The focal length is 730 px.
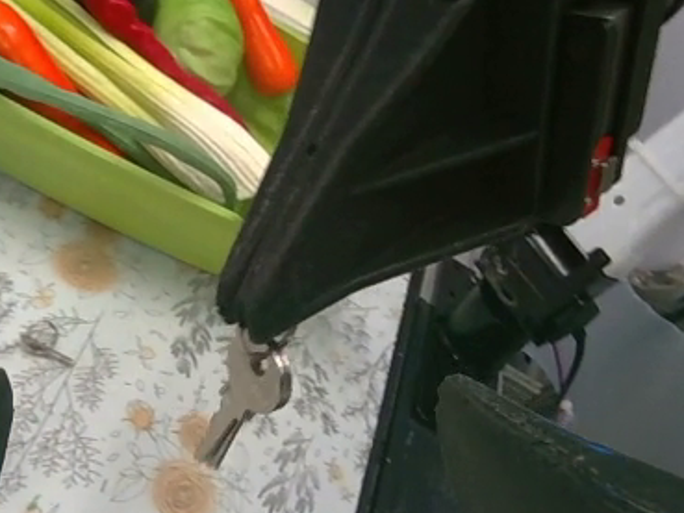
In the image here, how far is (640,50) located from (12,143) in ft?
1.306

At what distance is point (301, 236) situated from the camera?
15.3cm

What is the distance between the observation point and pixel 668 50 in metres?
0.745

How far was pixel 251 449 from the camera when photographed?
45.6 cm

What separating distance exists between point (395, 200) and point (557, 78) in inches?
1.71

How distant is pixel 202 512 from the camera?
411 millimetres

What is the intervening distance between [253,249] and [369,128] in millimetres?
35

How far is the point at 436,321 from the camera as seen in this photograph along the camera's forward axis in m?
0.629

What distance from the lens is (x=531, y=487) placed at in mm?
107

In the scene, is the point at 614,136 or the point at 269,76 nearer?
the point at 614,136

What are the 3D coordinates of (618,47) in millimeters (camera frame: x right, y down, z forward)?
(58, -44, 166)

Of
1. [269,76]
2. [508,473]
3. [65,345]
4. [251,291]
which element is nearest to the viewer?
[508,473]

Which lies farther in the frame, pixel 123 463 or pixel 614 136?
pixel 123 463

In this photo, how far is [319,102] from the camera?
0.158m

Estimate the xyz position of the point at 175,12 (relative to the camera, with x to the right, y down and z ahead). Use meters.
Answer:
(-0.134, -0.196, 0.579)

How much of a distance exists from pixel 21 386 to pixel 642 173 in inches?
16.19

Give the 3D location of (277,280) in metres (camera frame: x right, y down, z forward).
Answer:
(-0.014, 0.005, 0.153)

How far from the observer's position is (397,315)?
2.029 ft

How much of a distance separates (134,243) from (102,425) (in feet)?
0.502

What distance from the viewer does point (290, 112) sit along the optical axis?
0.534ft

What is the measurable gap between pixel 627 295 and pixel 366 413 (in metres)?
0.432

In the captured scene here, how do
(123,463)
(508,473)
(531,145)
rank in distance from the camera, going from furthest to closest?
(123,463) → (531,145) → (508,473)
